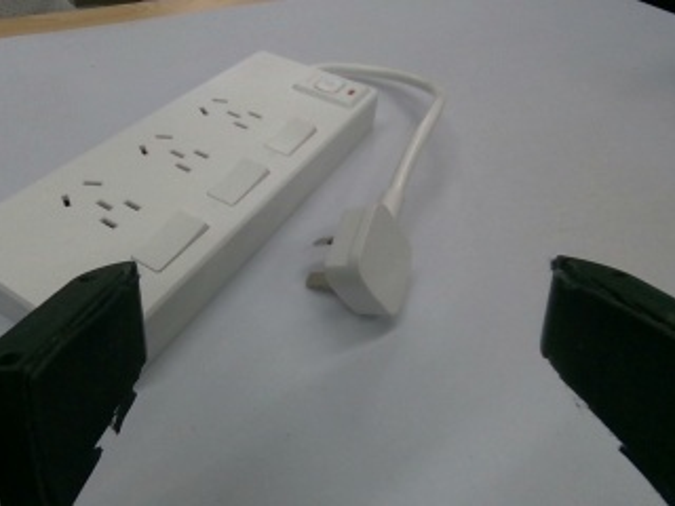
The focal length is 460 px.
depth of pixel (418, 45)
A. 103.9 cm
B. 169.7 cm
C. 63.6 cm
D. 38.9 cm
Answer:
D
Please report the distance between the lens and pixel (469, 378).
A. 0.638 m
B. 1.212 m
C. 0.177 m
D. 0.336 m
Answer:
C
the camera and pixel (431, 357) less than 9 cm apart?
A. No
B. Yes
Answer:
A
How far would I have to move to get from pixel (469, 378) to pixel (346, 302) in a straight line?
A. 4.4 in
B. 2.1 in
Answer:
B
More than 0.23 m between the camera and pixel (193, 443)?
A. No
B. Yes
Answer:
A
